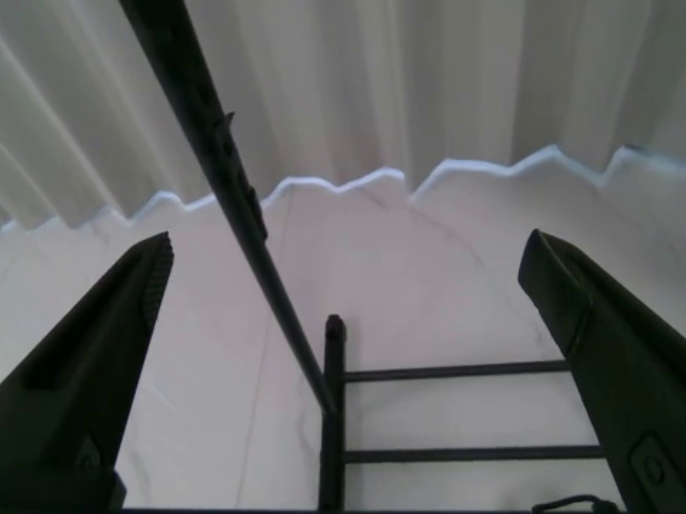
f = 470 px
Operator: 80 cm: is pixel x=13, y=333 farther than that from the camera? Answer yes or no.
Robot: yes
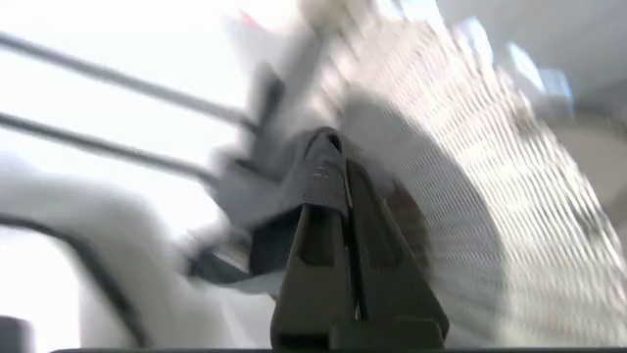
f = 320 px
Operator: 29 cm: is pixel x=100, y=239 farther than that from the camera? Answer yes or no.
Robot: yes
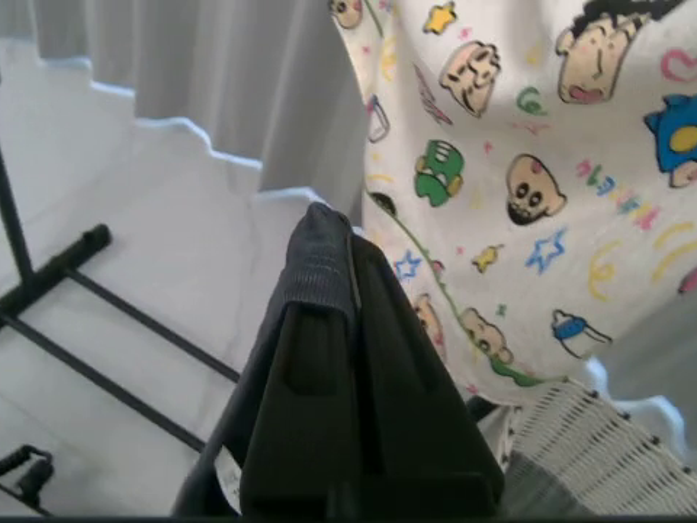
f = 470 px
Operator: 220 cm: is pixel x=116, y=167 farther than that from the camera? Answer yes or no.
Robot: no
